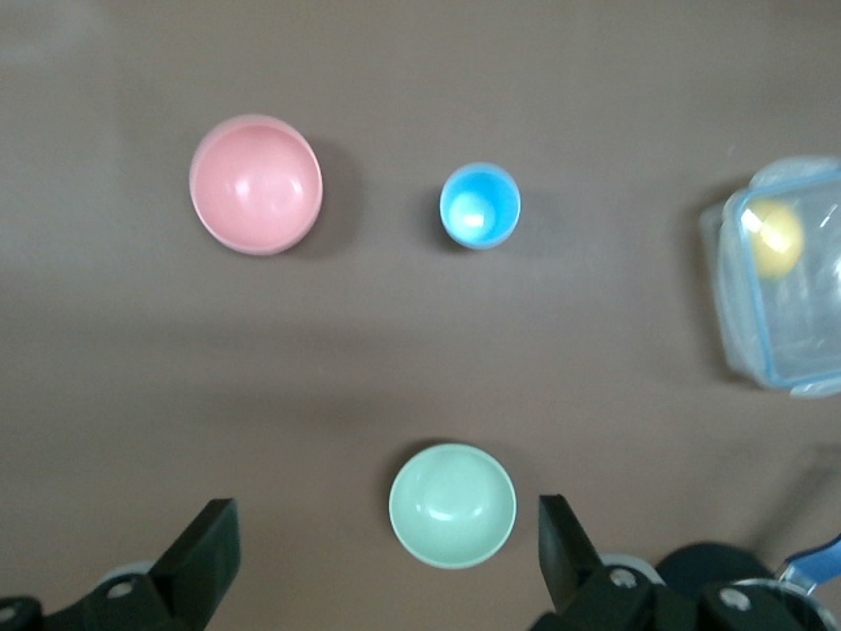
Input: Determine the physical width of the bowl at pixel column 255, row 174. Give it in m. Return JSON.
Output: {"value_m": 0.136}
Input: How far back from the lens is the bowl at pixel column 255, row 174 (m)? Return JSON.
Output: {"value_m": 0.551}
